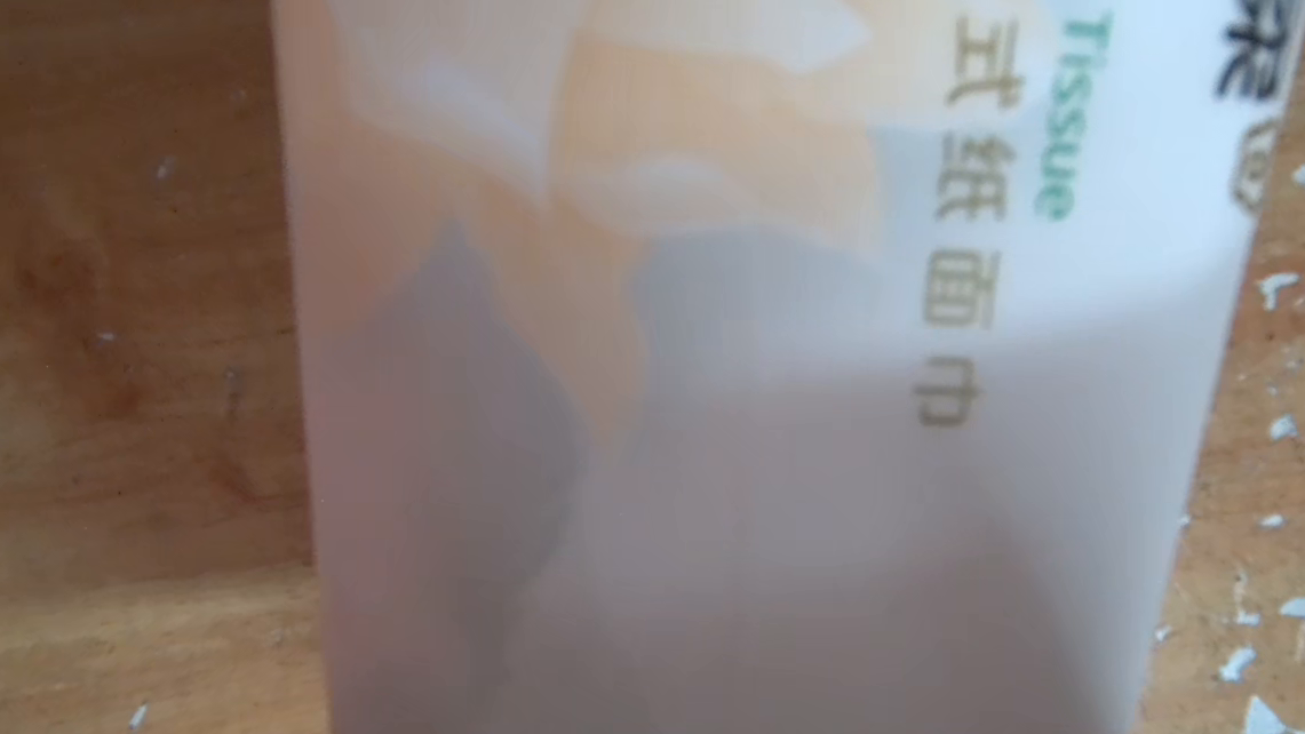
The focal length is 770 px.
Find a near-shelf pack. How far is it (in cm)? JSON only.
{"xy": [754, 327], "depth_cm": 6.4}
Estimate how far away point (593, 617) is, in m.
0.070
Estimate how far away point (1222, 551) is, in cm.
13.6
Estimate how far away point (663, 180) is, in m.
0.061
